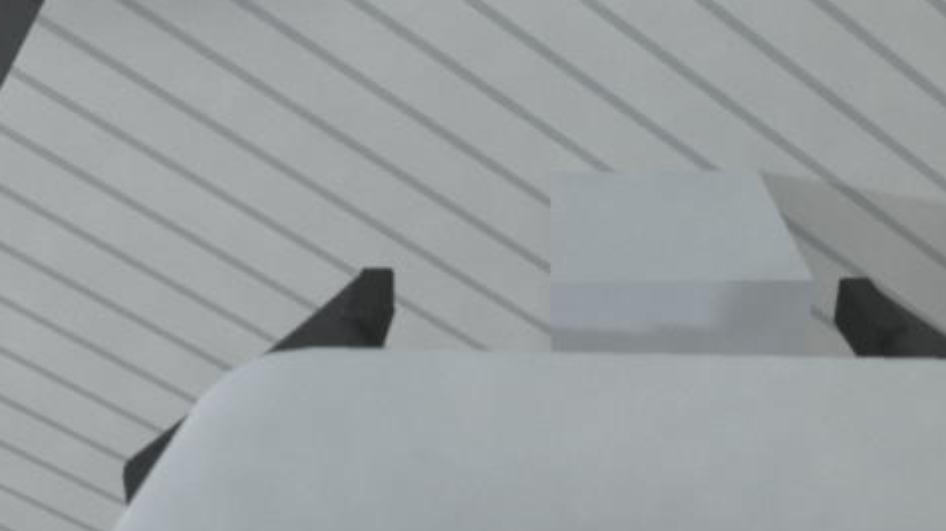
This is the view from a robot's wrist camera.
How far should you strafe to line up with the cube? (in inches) Something like 0.3 inches right.
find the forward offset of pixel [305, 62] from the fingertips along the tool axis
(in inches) 1.0 inches or so.
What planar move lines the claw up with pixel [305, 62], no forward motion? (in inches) 2.4 inches left and 1.5 inches up in the gripper's frame.
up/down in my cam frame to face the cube Up, toward the cube.
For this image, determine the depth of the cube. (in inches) Roughly 5.8 inches from the viewpoint.
